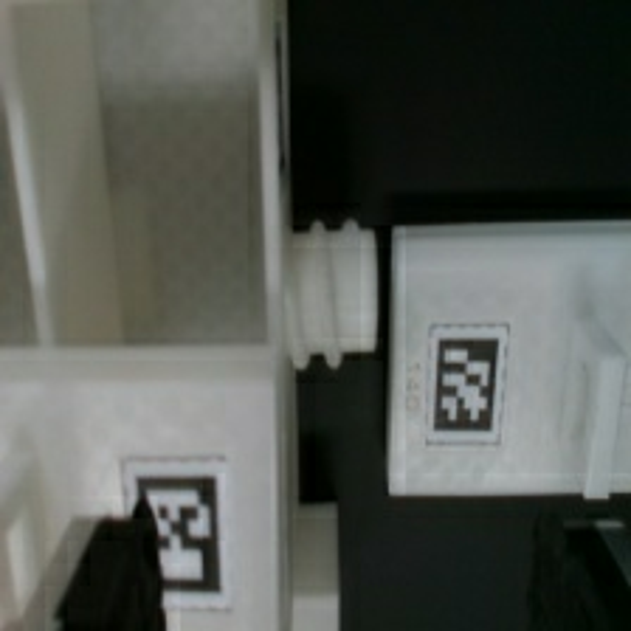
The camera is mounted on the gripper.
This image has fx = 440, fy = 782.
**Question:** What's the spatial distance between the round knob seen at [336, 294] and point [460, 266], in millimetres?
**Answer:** It comes to 50 millimetres.

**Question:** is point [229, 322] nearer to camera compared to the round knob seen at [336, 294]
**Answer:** Nope

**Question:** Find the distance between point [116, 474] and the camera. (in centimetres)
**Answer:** 10.9 centimetres or so.

